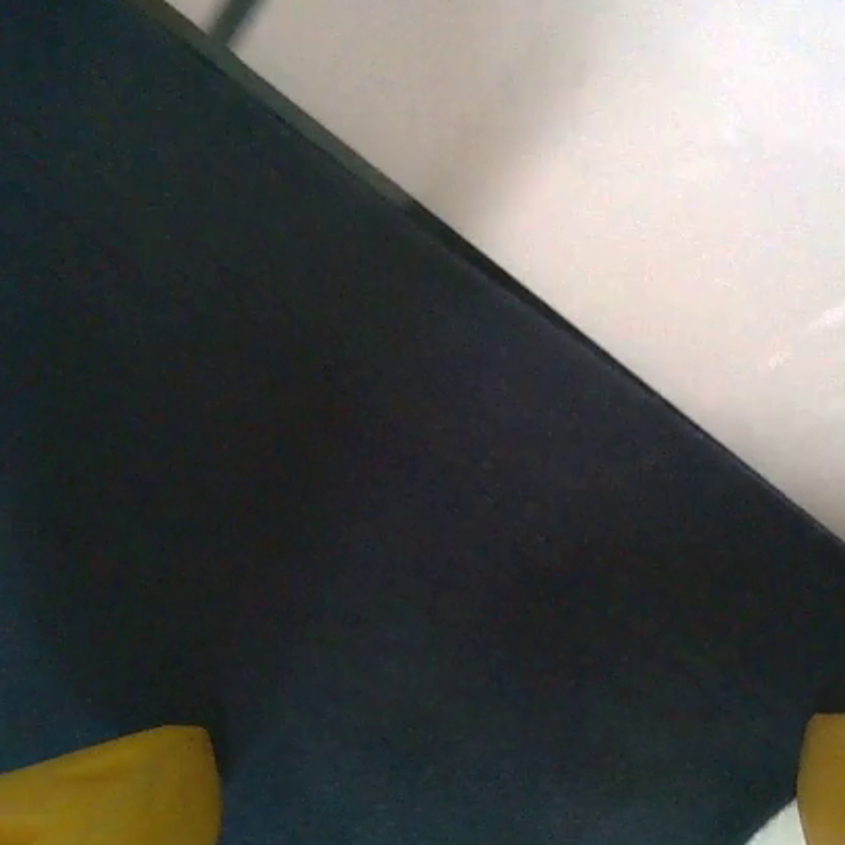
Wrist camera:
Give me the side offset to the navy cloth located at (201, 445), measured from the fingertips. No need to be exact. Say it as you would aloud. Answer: Thirty-five millimetres to the left.
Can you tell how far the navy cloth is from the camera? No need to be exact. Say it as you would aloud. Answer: Ninety-four millimetres.
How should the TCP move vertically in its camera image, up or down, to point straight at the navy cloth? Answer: Up.
